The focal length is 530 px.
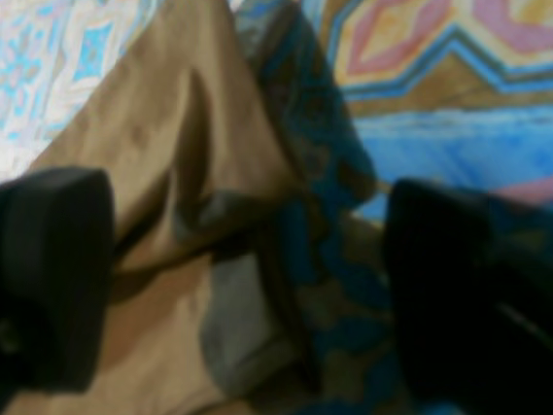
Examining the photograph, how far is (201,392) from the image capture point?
139mm

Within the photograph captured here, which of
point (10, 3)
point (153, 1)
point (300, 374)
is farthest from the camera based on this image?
point (10, 3)

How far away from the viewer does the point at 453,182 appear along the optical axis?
0.122 metres

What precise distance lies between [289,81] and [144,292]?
0.251 feet

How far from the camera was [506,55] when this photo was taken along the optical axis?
12.2 centimetres

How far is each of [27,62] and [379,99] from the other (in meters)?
0.246

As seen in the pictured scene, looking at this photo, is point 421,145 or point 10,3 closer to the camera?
point 421,145

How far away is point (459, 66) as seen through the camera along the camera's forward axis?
129 mm

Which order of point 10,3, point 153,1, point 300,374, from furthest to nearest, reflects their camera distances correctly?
point 10,3 > point 153,1 > point 300,374

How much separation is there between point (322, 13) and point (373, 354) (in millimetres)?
100

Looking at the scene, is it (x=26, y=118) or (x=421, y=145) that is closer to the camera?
(x=421, y=145)

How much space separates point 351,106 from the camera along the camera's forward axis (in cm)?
14.5

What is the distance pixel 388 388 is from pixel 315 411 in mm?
20

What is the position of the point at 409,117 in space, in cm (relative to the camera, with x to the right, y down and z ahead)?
(3.2, -2.2, 13.4)

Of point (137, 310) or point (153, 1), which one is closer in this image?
point (137, 310)

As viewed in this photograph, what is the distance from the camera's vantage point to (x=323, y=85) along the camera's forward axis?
15.4cm

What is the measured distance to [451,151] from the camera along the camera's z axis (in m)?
0.125

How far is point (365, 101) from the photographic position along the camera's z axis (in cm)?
14.3

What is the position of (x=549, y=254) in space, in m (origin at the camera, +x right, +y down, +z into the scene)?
(0.052, 0.009, 0.106)

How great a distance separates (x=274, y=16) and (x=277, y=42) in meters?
0.011

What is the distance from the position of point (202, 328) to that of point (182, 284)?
0.013 metres

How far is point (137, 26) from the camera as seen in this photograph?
229 mm

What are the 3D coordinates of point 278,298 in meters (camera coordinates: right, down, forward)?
(0.000, 0.023, 0.132)
